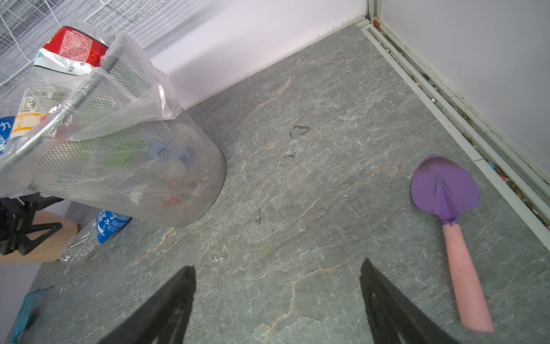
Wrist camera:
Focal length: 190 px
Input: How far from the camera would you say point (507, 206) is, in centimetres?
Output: about 24.4 centimetres
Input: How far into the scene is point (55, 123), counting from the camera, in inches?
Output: about 8.3 inches
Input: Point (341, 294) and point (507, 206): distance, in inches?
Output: about 9.3 inches
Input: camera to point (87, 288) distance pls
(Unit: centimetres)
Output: about 48.7 centimetres
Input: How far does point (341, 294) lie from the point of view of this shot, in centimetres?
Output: about 27.5 centimetres
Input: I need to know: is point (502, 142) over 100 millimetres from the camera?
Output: yes
